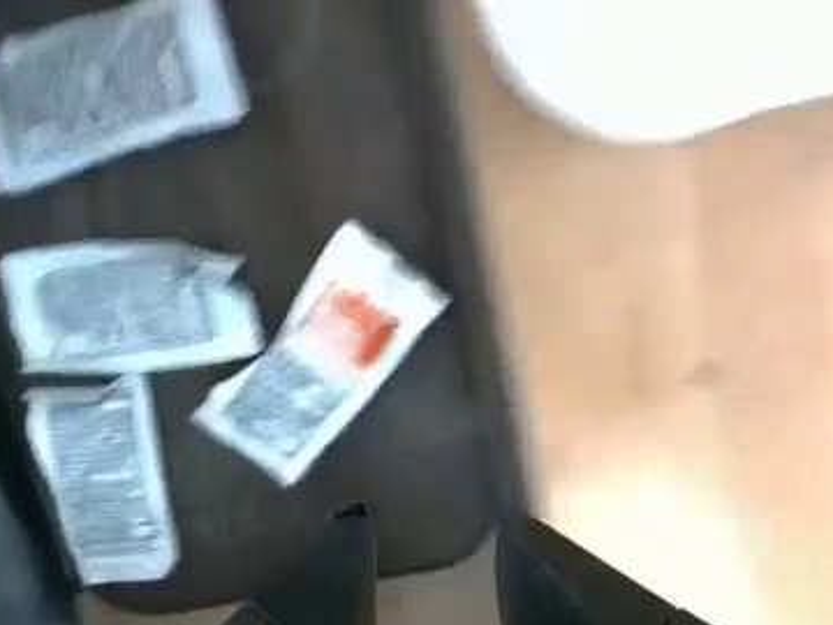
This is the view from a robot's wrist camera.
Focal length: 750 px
How much is the width of the small white packet at (278, 408) in millimeters? Digits only. -> 27
What is the length of the small white packet at (278, 408) at its widest or tallest, whichever is longer in millimeters? Digits only. -> 61
What's the distance from my viewpoint to the tray in millimeters? Digits only. -> 171
